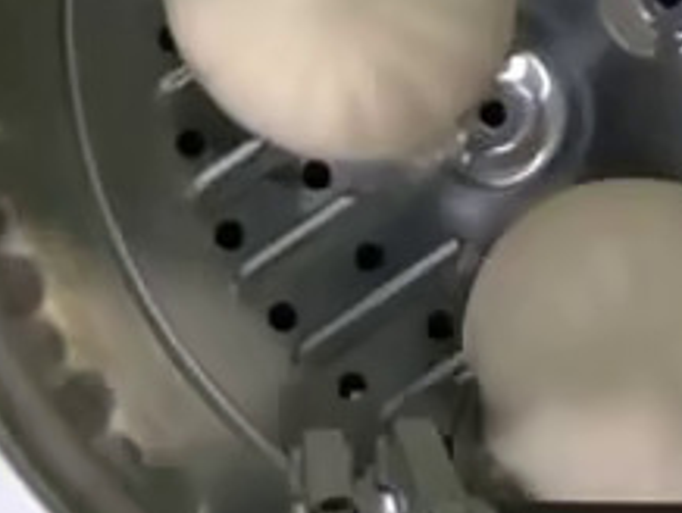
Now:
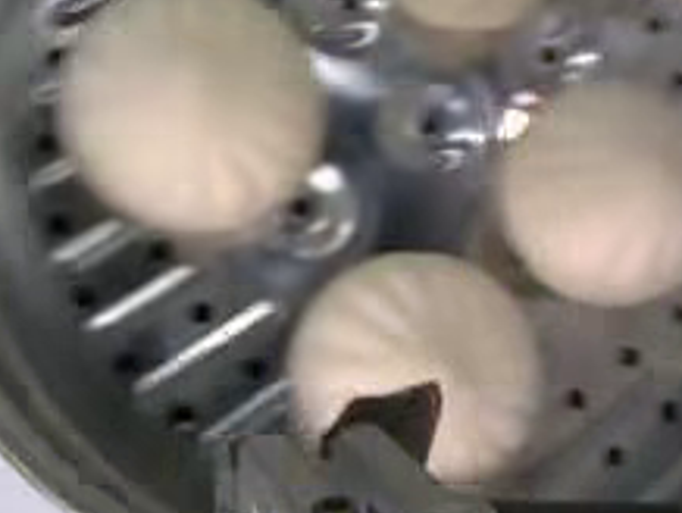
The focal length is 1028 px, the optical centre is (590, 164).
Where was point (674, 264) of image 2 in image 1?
out of view
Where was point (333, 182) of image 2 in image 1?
[531, 79]
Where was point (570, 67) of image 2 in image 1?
out of view
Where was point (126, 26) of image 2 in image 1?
out of view
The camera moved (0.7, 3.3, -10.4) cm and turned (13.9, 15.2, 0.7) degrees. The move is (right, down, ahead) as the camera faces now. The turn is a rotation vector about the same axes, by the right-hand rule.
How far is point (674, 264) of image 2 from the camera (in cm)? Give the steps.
In image 1: out of view, so can't triangulate
Estimated depth ≈ 32.8 cm
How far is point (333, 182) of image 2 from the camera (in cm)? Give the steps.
In image 1: (531, 79)
Lens distortion: small
With the camera's turn undone = (531, 79) rotated by (-13.9, -15.2, -0.7) degrees = (243, 336)
Parallax in y = 336 - 182 = 154 px
Pixels from centre = 336 - 164 = 172 px
Depth = (focal length · move down - pixels from centre · move ahead) / parallax = (1028 · 3.3 - 172 · (-10.4)) / 154 = (3392.4 - (-1788.8)) / 154 = 5181.2 / 154 = 33.6 cm
